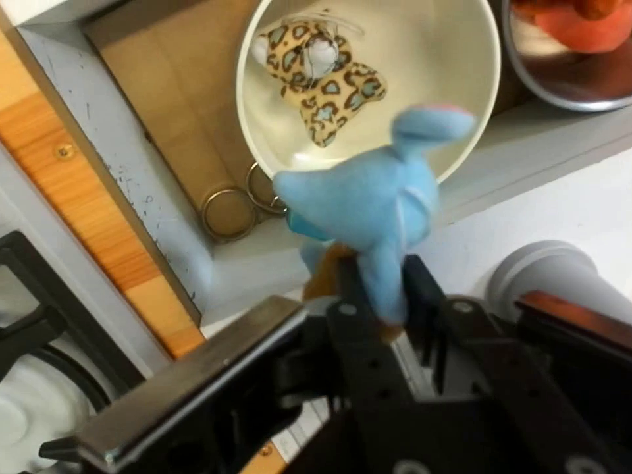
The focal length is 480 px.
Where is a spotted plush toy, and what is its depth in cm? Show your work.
Pixel: (300, 50)
Opposite edges: (277, 27), (354, 116)
Size in the image = sqrt((354 - 277)^2 + (116 - 27)^2) = 118 px
Physical size: about 6.4 cm
Distance = focal length * physical size / size in the image = 480 * 6.4 / 118 = 26.0 cm
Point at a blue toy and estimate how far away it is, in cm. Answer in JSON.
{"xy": [365, 201], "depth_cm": 15.3}
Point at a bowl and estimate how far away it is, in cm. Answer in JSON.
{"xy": [423, 40], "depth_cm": 24.5}
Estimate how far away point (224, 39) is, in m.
0.259
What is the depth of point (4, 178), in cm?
18.6
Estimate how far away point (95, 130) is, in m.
0.215
